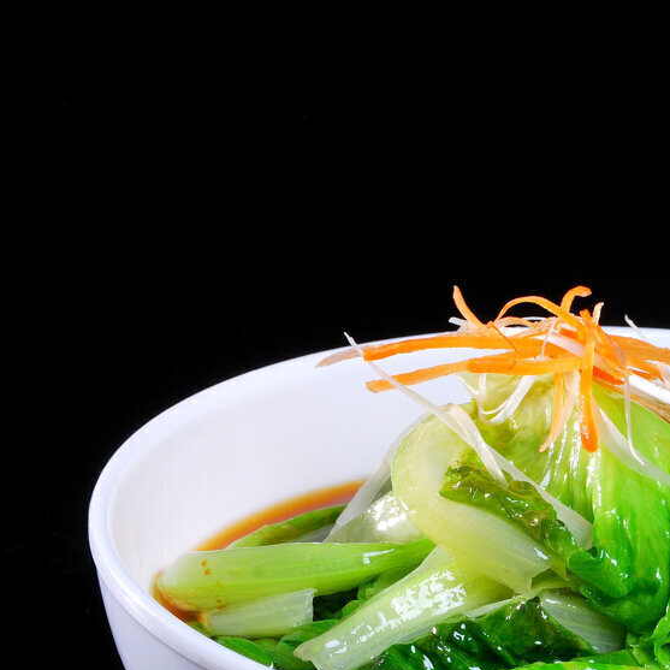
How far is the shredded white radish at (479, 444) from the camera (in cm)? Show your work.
Opposite edges: (350, 338), (589, 543)
True size ≈ 7.3 cm
Apparent size = sqrt((589 - 350)^2 + (543 - 338)^2) = 315 px
Focal length ≈ 3900 px
Distance from the camera = focal length * true size / apparent size = 3900 * 7.3 / 315 = 90.4 cm
